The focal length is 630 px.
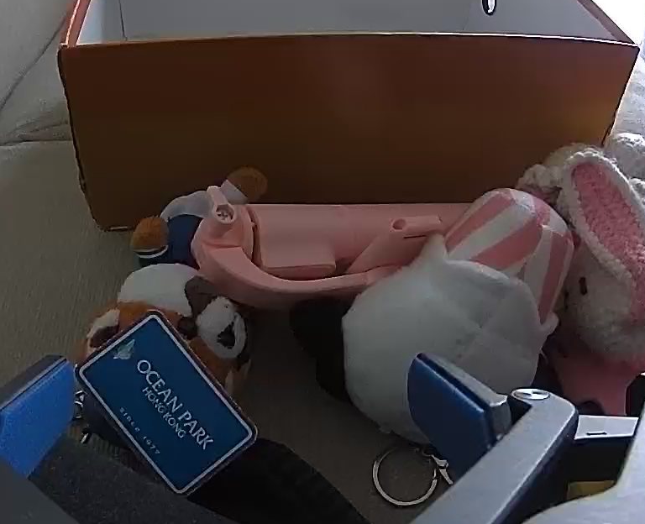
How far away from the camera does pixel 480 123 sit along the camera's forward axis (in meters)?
0.32

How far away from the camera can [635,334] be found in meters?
0.25

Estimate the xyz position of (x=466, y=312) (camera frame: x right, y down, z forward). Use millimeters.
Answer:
(55, 20, 237)

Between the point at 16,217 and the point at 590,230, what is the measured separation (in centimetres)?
31.2

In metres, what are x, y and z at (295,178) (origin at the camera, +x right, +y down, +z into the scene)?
(-0.015, -0.045, 0.337)

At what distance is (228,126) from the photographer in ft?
0.99

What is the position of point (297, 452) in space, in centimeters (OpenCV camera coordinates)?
(-0.9, 8.3, 26.5)

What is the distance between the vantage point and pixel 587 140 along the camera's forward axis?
329mm

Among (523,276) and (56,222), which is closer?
(523,276)

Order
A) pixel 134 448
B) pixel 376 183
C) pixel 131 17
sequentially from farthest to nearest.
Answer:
pixel 131 17
pixel 376 183
pixel 134 448

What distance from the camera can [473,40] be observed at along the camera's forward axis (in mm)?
276

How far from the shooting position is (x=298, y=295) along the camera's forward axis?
0.846ft

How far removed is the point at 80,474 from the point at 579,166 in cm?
23.3

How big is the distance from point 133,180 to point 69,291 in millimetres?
68

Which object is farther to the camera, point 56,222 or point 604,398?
point 56,222

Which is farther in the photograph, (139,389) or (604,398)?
(604,398)

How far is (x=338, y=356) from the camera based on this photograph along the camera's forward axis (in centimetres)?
26.2

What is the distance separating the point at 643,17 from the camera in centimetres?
182.6

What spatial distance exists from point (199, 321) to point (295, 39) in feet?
0.43

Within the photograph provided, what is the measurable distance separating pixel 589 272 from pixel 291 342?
14.3cm

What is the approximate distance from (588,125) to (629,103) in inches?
9.03

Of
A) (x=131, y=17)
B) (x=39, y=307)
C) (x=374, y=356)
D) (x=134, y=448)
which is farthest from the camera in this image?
(x=131, y=17)

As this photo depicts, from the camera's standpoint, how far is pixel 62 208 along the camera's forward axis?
35.1 cm
